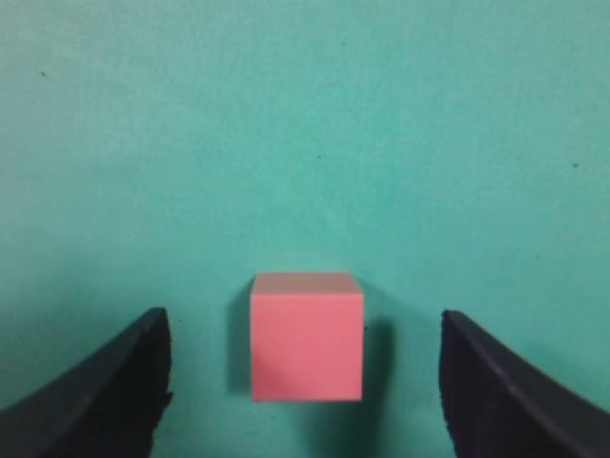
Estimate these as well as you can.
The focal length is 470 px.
**Question:** displacement to the cube block, fingertip origin, gripper axes
Roughly is fine.
**Answer:** right by 0.00 metres; down by 0.02 metres; forward by 0.01 metres

